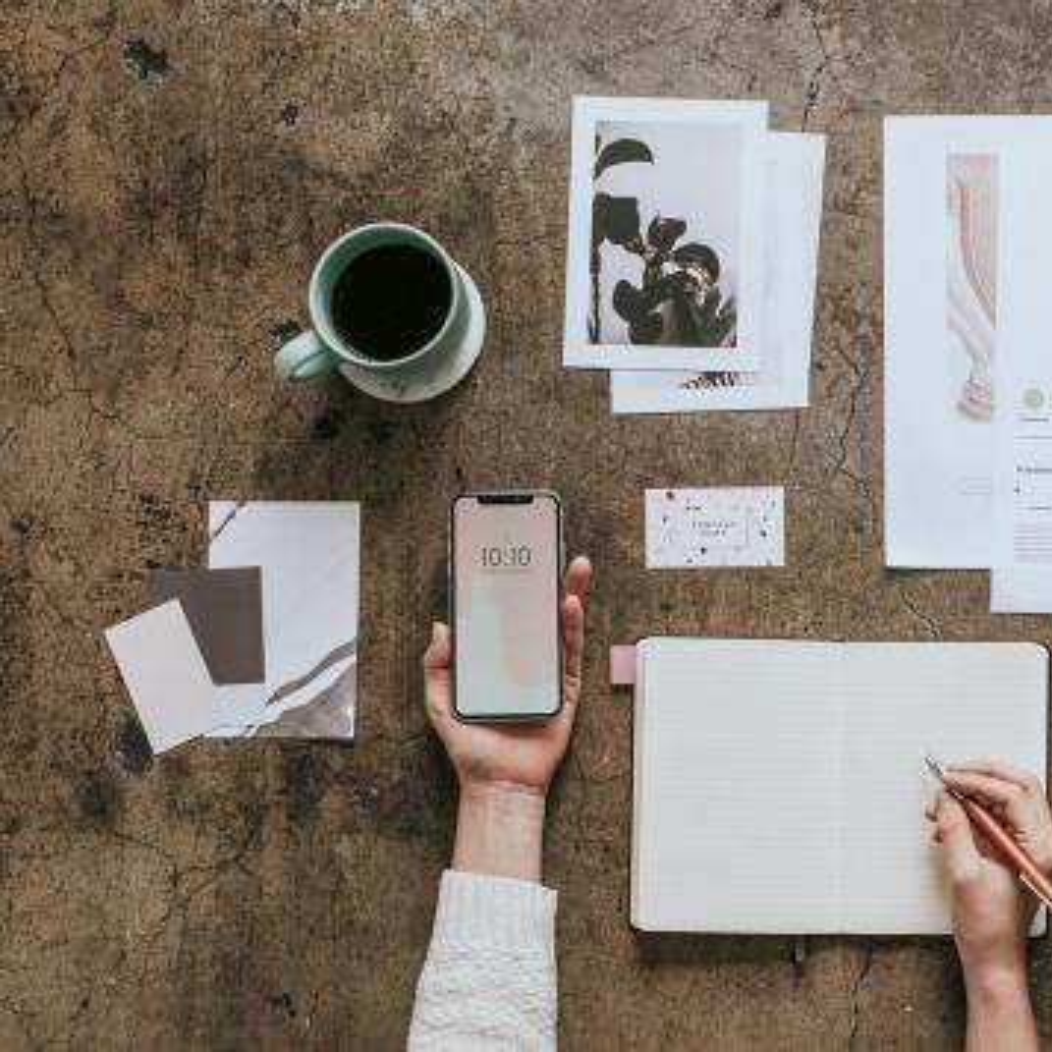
camera to the lined notebook page at (735,788) distance pls
(in metres)
approximately 1.27 metres

What is the depth value of the smartphone at (508,605) in metres?
approximately 1.25 metres

The open notebook at (811,776) — depth in metres?
approximately 1.27 metres

How far does the smartphone at (508,605) sit from point (414,284) in metres?
approximately 0.21 metres

How far does the black and white plant photo at (664,234) lie from the point of view of this shot in metres?
approximately 1.29 metres

